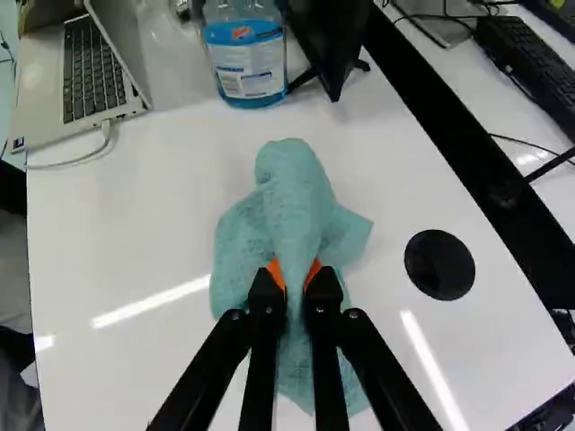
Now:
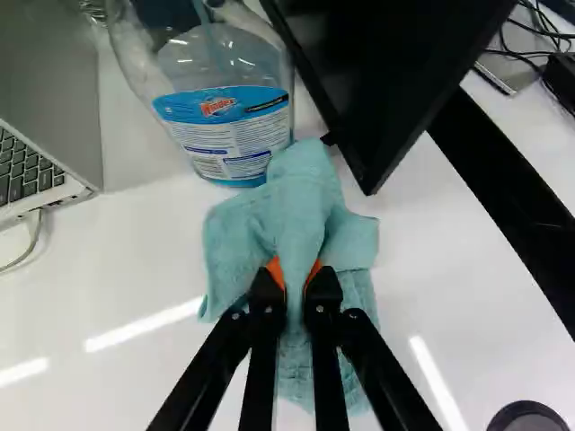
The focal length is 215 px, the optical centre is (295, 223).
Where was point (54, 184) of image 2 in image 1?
[119, 104]
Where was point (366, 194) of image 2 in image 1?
[332, 101]
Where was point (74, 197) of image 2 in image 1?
[134, 112]
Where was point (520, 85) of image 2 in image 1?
[455, 41]
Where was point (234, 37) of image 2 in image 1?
out of view
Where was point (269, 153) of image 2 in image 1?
[270, 74]
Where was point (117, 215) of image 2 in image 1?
[164, 125]
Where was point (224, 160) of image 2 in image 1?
[241, 77]
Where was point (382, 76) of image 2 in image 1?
[332, 12]
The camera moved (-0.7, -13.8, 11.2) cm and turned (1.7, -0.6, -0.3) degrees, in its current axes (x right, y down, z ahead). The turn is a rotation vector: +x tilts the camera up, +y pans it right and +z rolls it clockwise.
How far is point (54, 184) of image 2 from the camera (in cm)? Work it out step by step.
Match in image 1: (119, 104)
Lens distortion: too large to triangulate
Depth by eye ≈ 23.1 cm
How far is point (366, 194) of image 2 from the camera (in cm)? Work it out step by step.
Match in image 1: (332, 101)
Lens distortion: small
Corrected for the turn = (332, 101) rotated by (-1.7, 0.6, 0.3) degrees = (334, 109)
Disparity in y = 109 - 194 = -85 px
Pixels from centre = 109 - 223 = -114 px
Depth = (focal length × move down - pixels from centre × move ahead) / disparity = (215 × (-13.8) - (-114) × 11.2) / (-85) = (-2967 - (-1276.8)) / (-85) = -1690.2 / (-85) = 19.9 cm
